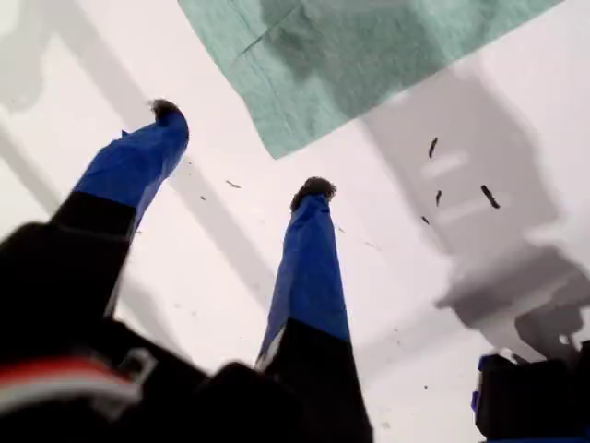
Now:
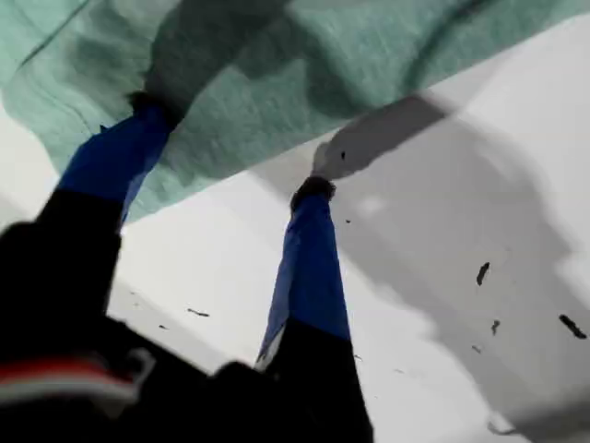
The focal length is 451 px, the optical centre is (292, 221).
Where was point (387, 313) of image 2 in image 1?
[399, 193]
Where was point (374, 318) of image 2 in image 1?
[388, 198]
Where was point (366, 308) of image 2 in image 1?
[384, 187]
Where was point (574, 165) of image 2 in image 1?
[545, 57]
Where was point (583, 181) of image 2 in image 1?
[549, 70]
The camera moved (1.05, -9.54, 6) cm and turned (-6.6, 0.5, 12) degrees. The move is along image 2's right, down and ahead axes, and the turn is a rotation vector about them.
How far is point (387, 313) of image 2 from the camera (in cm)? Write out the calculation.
Same point in image 1: (399, 193)
Lens distortion: small
Corrected for the turn = (399, 193) rotated by (6.6, -0.5, -12) degrees = (383, 119)
Disparity in y = 119 - 313 = -194 px
Pixels from centre = 119 - 221 = -102 px
Depth = (focal length × move down - pixels from centre × move ahead) / disparity = (451 × (-9.54) - (-102) × 6) / (-194) = (-4302.54 - (-612)) / (-194) = -3690.54 / (-194) = 19.0 cm
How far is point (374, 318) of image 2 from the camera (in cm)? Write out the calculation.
Same point in image 1: (388, 198)
Lens distortion: small
Corrected for the turn = (388, 198) rotated by (6.6, -0.5, -12) degrees = (373, 126)
Disparity in y = 126 - 318 = -192 px
Pixels from centre = 126 - 221 = -95 px
Depth = (focal length × move down - pixels from centre × move ahead) / disparity = (451 × (-9.54) - (-95) × 6) / (-192) = (-4302.54 - (-570)) / (-192) = -3732.54 / (-192) = 19.4 cm
